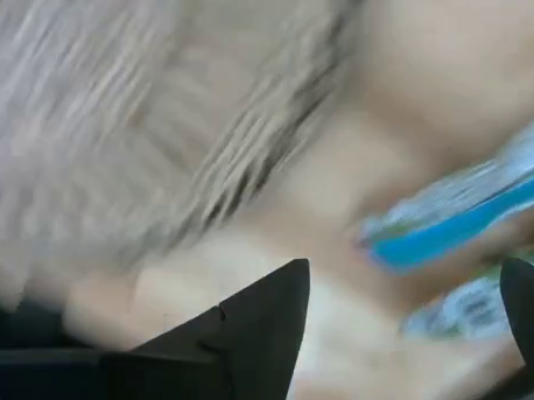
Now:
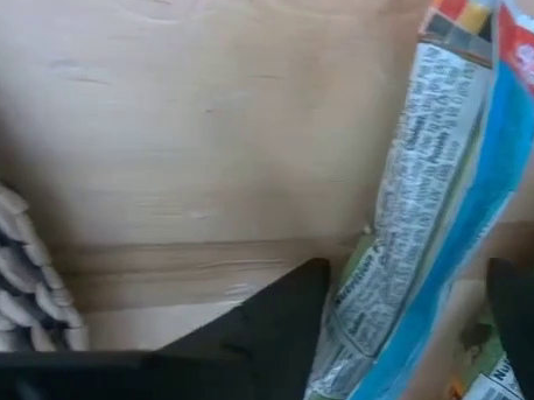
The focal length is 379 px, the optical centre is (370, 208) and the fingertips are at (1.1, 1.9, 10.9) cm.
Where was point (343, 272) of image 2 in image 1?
[464, 169]
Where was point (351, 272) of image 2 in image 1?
[469, 170]
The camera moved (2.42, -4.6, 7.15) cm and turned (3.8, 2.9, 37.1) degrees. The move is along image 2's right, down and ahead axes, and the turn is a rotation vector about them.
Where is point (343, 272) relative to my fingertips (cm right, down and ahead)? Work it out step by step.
In image 1: (464, 169)
Lens distortion: small
With the camera's turn undone = (464, 169) rotated by (-3.8, -2.9, -37.1) degrees = (411, 151)
Disparity in y = 151 − 272 = -121 px
Pixels from centre = 151 − 208 = -57 px
Depth = (focal length × move down − pixels from centre × move ahead) / disparity = (379 × (-4.6) − (-57) × 7.15) / (-121) = (-1743.4 − (-407.55)) / (-121) = -1335.85 / (-121) = 11.0 cm
Right of the camera = (x − centre x) × depth / focal length = (343 − 370) × 11.0 / 379 = -0.8 cm
Down from the camera = (y − centre y) × depth / focal length = (272 − 208) × 11.0 / 379 = 1.9 cm
From the fingertips = (right, down, depth) − fingertips = (-0.8, 1.9, 11.0) − (1.1, 1.9, 10.9) = (-1.9, 0.0, 0.1) cm
If I closed now, would that point be between the fingertips? yes
